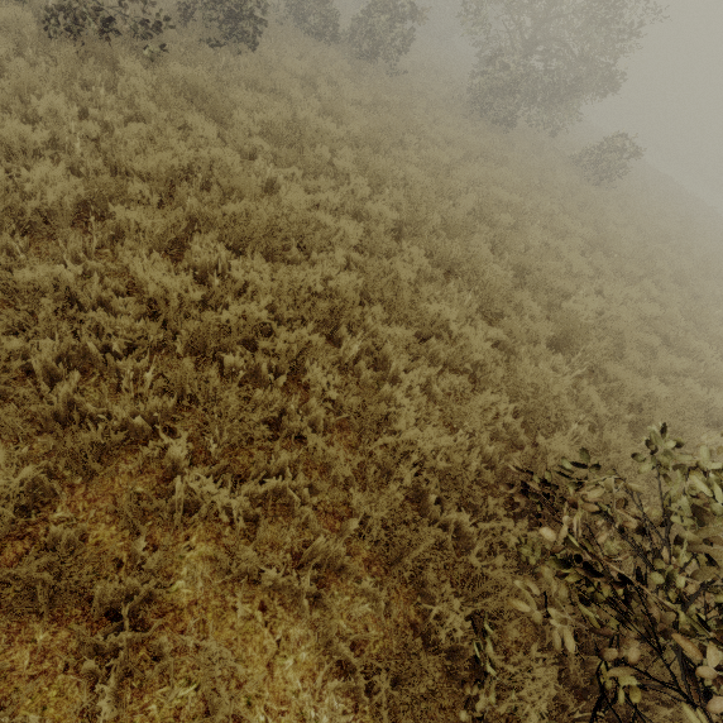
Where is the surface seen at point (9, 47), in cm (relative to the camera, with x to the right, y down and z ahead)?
(-567, -505, 686)

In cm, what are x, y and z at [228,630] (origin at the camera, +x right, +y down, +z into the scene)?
(-94, 190, 281)

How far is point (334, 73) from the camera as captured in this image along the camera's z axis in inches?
535

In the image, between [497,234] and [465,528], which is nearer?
[465,528]

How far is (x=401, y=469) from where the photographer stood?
3927mm

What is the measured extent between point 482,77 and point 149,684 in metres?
21.3

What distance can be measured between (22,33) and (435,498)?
10.4 meters

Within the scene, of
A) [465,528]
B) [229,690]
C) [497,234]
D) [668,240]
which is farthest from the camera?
[668,240]

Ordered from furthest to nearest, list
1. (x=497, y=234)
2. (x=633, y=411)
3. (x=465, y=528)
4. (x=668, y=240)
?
(x=668, y=240) > (x=497, y=234) > (x=633, y=411) > (x=465, y=528)

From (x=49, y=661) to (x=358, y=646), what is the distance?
6.48 feet

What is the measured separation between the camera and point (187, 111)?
754 cm

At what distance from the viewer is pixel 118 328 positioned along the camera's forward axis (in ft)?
12.6

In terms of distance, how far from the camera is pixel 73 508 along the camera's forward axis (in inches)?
119

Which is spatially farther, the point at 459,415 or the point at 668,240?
the point at 668,240

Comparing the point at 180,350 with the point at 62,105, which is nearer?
the point at 180,350

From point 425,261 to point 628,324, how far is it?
4.80 m

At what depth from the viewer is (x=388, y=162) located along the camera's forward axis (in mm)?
8924

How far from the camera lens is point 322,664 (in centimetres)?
286

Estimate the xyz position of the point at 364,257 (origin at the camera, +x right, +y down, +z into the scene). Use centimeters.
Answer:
(6, -169, 668)

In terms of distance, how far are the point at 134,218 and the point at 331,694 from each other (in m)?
5.17

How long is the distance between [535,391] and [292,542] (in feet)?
12.9

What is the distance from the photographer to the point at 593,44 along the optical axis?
17.5 meters

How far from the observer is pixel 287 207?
6232 mm
